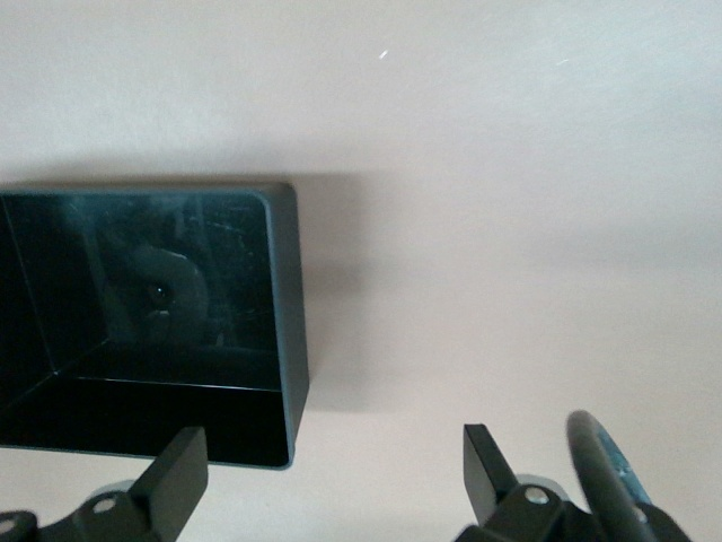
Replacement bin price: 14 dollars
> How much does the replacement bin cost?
14 dollars
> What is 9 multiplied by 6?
9 multiplied by 6 is 54.
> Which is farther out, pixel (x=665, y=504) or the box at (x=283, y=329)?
pixel (x=665, y=504)
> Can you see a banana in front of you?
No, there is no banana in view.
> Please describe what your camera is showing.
An open black box sits on a pale, plain surface, with parts of a dark gripper visible along the bottom edge.
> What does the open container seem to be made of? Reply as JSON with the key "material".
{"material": "plastic"}
